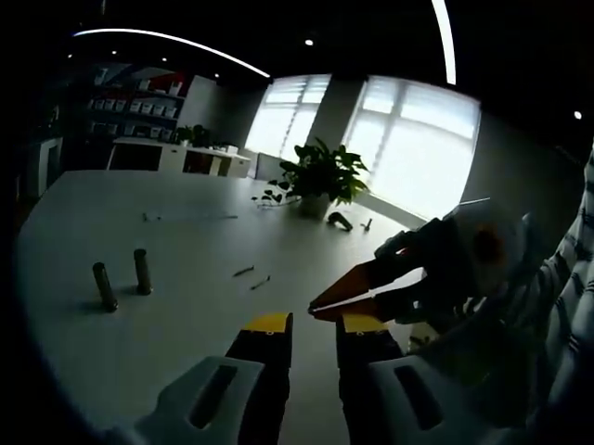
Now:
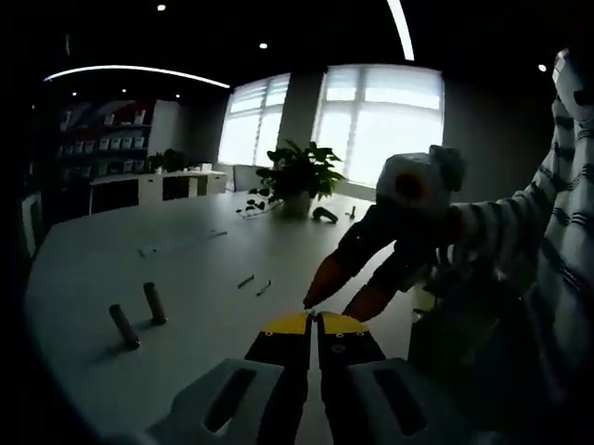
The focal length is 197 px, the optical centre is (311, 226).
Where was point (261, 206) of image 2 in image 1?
[278, 198]
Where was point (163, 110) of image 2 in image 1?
[200, 87]
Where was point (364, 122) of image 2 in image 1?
[396, 138]
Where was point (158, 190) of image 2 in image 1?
[179, 161]
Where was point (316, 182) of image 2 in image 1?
[338, 186]
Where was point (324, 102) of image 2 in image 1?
[360, 110]
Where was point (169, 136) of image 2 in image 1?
[201, 113]
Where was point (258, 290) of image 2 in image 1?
[253, 284]
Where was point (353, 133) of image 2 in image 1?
[383, 146]
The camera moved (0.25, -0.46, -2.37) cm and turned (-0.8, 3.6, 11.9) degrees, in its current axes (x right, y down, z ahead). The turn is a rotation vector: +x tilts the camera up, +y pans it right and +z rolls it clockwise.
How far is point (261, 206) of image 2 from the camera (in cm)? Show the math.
Match in image 1: (278, 198)
Lens distortion: small
With the camera's turn undone = (278, 198) rotated by (0.8, -3.6, -11.9) degrees = (260, 204)
Parallax in y = 204 - 206 = -2 px, too small to triangulate
Estimated depth ≈ 76.3 cm
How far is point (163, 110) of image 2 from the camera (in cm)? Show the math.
Match in image 1: (200, 87)
Lens distortion: too large to triangulate
Estimated depth ≈ 333.0 cm
